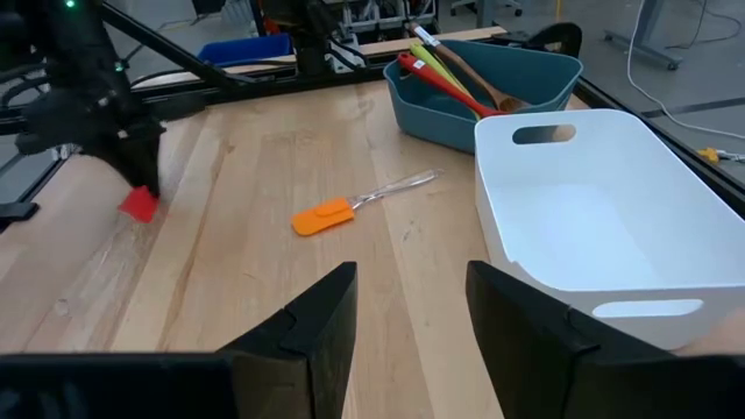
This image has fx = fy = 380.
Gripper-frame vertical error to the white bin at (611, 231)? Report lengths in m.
0.075m down
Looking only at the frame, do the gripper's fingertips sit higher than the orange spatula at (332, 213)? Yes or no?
no
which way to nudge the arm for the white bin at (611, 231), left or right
right
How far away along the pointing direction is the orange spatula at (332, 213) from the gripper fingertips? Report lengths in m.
0.259m
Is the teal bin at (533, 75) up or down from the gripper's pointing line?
up
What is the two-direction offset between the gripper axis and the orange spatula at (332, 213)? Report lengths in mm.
54mm left, 80mm down
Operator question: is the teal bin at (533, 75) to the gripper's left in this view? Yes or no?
no
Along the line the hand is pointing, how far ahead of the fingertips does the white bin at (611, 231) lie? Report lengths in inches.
8.1in
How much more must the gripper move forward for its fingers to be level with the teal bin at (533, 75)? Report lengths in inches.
15.4in
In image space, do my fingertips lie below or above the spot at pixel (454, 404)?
above
